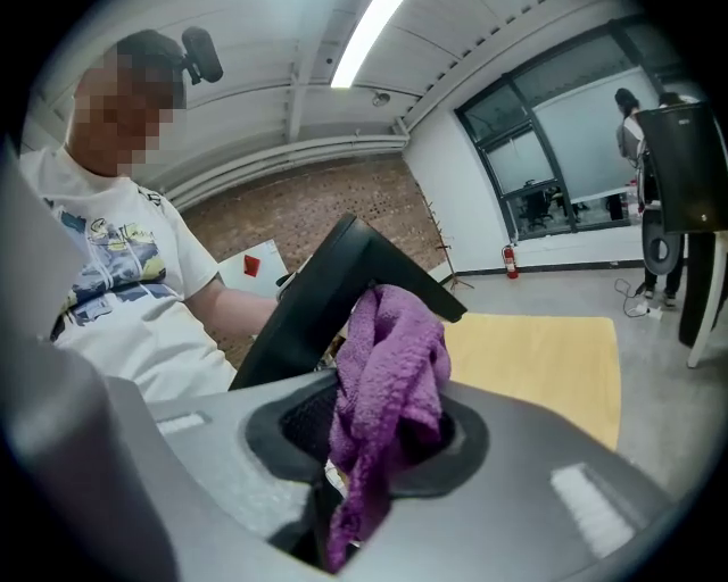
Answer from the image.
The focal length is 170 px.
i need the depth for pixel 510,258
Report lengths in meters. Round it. Close to 1.8 m.
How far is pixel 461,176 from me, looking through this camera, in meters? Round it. 1.9 m from the camera.
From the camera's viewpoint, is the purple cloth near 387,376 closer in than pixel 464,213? Yes.
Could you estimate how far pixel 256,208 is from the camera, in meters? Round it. I'd estimate 1.6 m.
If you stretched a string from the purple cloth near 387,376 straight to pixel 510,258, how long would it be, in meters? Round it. The distance is about 2.5 m.
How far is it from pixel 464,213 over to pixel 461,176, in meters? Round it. About 0.5 m apart.
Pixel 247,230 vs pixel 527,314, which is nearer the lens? That would be pixel 527,314.
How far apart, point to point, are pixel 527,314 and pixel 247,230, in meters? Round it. It's about 2.9 m.
